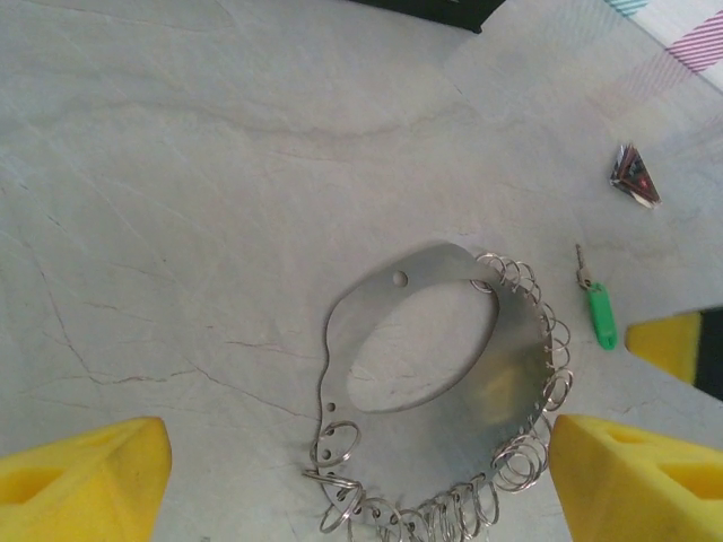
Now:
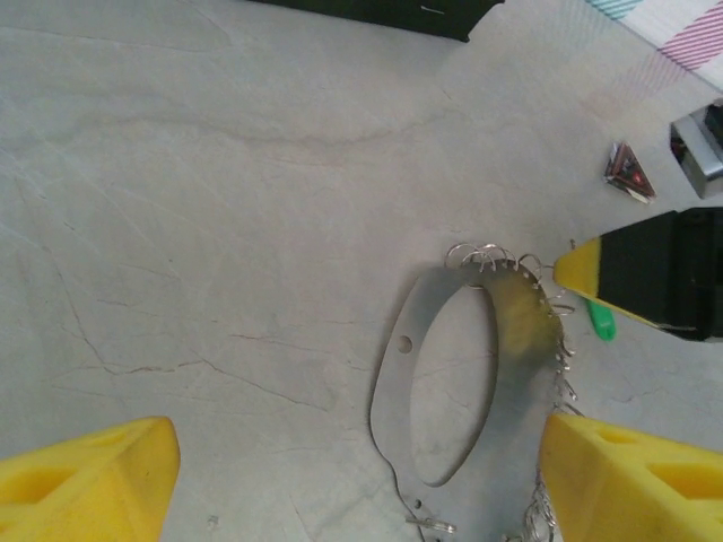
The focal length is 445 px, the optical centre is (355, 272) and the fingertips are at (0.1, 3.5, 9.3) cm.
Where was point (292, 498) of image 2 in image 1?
[288, 516]
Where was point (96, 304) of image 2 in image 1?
[82, 307]
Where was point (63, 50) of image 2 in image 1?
[49, 22]
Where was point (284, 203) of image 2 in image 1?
[286, 200]
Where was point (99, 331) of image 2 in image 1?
[85, 337]
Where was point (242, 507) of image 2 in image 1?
[235, 527]
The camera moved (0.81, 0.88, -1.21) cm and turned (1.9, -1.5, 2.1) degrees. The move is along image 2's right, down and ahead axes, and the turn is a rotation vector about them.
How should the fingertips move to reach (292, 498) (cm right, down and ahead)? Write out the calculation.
In image 1: (288, 516)
Lens distortion: small
Corrected for the turn = (288, 516) rotated by (-1.9, 1.5, -2.1) degrees = (308, 537)
Shift in y = 537 - 498 = 39 px
Pixels from centre = 537 - 272 = 265 px
Depth = (focal length · move down - pixels from centre · move ahead) / shift = (445 · 0.88 - 265 · (-1.21)) / 39 = (391.6 - (-320.65)) / 39 = 712.25 / 39 = 18.3 cm
Right of the camera = (x - centre x) · depth / focal length = (292 - 355) · 18.3 / 445 = -2.6 cm
Down from the camera = (y - centre y) · depth / focal length = (498 - 272) · 18.3 / 445 = 9.3 cm
Offset = (right, down, depth) - fingertips = (-2.6, 9.3, 18.3) - (0.1, 3.5, 9.3) = (-2.7, 5.8, 9.0) cm
Is that point where the fingertips would close? no
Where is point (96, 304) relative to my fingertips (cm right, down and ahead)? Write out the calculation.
In image 1: (82, 307)
Lens distortion: small
Corrected for the turn = (82, 307) rotated by (-1.9, 1.5, -2.1) degrees = (99, 331)
Shift in y = 331 - 304 = 27 px
Pixels from centre = 331 - 272 = 59 px
Depth = (focal length · move down - pixels from centre · move ahead) / shift = (445 · 0.88 - 59 · (-1.21)) / 27 = (391.6 - (-71.39)) / 27 = 462.99 / 27 = 17.1 cm
Right of the camera = (x - centre x) · depth / focal length = (96 - 355) · 17.1 / 445 = -10.0 cm
Down from the camera = (y - centre y) · depth / focal length = (304 - 272) · 17.1 / 445 = 1.2 cm
Offset = (right, down, depth) - fingertips = (-10.0, 1.2, 17.1) - (0.1, 3.5, 9.3) = (-10.1, -2.3, 7.8) cm
Is that point where the fingertips would close? no
